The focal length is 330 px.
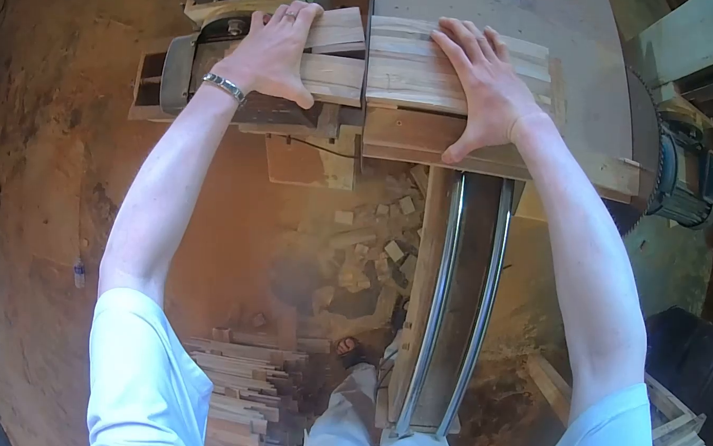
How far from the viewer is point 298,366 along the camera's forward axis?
1.053m

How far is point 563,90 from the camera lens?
15.07 inches

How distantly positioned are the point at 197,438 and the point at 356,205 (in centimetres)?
101.3

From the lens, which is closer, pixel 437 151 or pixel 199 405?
pixel 199 405

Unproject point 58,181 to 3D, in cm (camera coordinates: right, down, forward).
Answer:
(-172.2, -25.1, 129.4)

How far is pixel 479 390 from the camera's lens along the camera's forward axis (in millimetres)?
1215

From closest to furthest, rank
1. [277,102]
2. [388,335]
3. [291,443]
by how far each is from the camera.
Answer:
[277,102] → [291,443] → [388,335]

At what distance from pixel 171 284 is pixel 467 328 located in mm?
1234

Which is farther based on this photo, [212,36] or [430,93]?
[212,36]

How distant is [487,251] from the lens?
1.941ft

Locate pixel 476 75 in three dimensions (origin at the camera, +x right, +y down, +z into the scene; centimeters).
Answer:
(14.4, -16.6, 32.8)

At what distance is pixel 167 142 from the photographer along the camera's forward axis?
254mm

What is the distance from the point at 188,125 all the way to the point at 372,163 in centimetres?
96.3

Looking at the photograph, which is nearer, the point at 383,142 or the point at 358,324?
the point at 383,142

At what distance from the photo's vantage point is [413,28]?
352mm

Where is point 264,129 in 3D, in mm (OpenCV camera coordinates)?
(-224, -233, 763)

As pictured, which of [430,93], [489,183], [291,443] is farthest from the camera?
[291,443]

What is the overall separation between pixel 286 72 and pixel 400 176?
2.933 ft

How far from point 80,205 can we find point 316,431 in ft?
5.445

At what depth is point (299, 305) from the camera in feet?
4.053

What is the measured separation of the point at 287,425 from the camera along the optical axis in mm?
912

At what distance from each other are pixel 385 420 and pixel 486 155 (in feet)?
1.897

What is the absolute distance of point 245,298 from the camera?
1.252m
